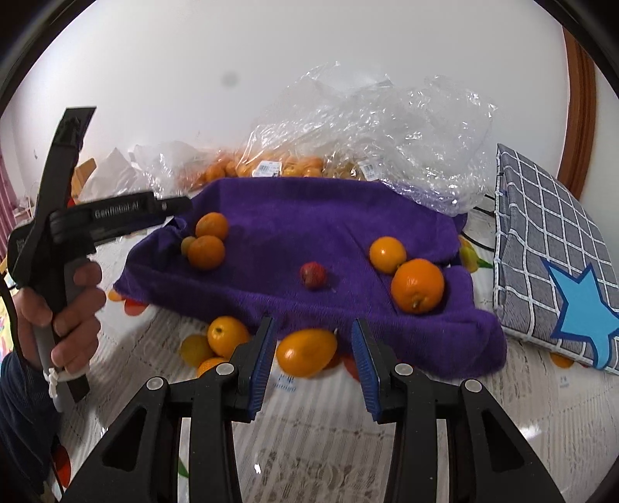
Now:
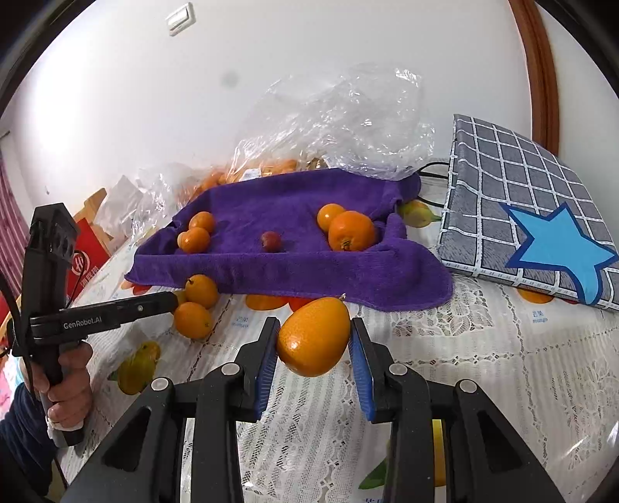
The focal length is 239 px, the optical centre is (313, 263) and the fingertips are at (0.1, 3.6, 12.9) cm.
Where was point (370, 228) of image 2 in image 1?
[442, 285]
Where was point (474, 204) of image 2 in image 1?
[521, 256]
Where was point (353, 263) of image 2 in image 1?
[437, 336]
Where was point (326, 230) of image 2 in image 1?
[382, 271]
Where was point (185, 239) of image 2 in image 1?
[194, 250]
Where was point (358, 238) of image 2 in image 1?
[432, 297]
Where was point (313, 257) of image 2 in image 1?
[391, 324]
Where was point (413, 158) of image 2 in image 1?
[466, 190]
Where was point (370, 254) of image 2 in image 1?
[454, 327]
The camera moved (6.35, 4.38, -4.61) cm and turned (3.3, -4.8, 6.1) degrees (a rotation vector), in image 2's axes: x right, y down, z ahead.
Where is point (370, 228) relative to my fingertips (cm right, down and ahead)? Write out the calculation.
Match in image 1: (442, 285)
Lens distortion: too large to triangulate
Depth by eye ~ 19.7 cm
Right of the camera ~ 4.8 cm
Down from the camera ~ -3.0 cm
From the fingertips = (right, down, depth) - fingertips = (4.8, -3.0, 19.7) - (0.1, 3.6, 12.9) = (4.7, -6.6, 6.8) cm
Would the fingertips close on that exact spot? no
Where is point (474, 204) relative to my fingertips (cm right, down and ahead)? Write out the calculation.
Match in image 1: (521, 256)
Lens distortion: too large to triangulate
Depth by eye ~ 21.7 cm
Right of the camera ~ 18.0 cm
Down from the camera ~ -6.6 cm
From the fingertips = (right, down, depth) - fingertips = (18.0, -6.6, 21.7) - (0.1, 3.6, 12.9) = (17.9, -10.2, 8.8) cm
Would the fingertips close on that exact spot? no
